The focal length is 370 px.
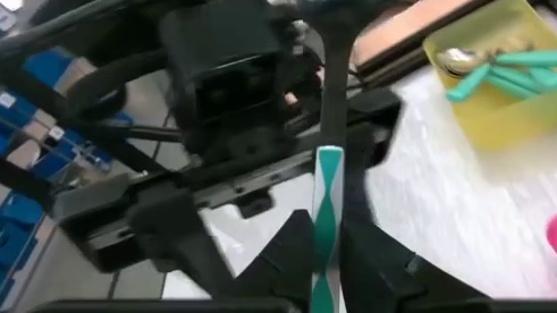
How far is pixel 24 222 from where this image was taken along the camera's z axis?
3223mm

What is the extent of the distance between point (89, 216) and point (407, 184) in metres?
0.41

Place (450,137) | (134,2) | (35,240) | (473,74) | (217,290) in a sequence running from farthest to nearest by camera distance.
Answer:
(35,240), (450,137), (473,74), (134,2), (217,290)

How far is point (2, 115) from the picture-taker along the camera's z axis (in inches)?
125.54

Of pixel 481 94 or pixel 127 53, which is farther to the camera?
pixel 481 94

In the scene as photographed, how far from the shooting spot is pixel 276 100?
18.8 centimetres

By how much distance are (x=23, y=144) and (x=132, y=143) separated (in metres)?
3.31

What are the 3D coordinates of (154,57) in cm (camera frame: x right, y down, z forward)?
(-6.3, -5.1, 18.9)

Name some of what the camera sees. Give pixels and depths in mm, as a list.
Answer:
- yellow bin (512, 79): 423 mm

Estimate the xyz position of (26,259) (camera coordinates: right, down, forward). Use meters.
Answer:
(-2.158, 0.881, 3.141)

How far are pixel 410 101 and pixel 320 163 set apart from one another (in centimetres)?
51.0

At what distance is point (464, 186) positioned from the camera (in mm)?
429

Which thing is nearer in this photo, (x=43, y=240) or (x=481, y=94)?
(x=481, y=94)

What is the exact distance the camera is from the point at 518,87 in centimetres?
41.7

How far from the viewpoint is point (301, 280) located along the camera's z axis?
0.06 metres

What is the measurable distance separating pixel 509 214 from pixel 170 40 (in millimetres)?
382

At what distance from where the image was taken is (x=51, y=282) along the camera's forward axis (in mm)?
2985

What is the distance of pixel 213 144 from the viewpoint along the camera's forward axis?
186 mm
